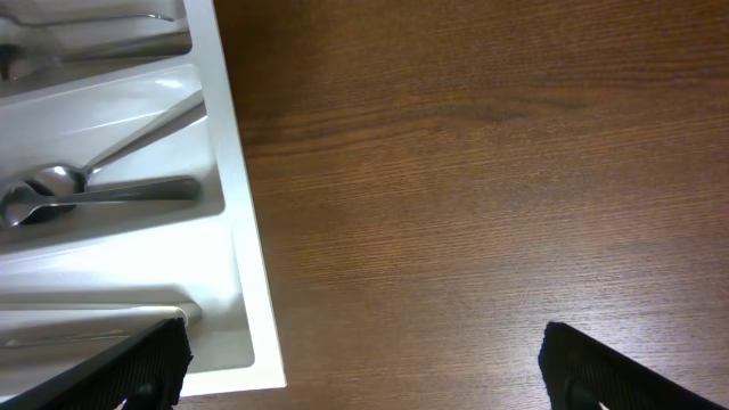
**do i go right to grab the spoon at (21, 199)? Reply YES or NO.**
NO

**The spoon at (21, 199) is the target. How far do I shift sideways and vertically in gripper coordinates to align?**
276 millimetres to the left, then 49 millimetres down

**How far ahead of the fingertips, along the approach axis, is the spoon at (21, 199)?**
~196 millimetres

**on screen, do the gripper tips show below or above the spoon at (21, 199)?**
below

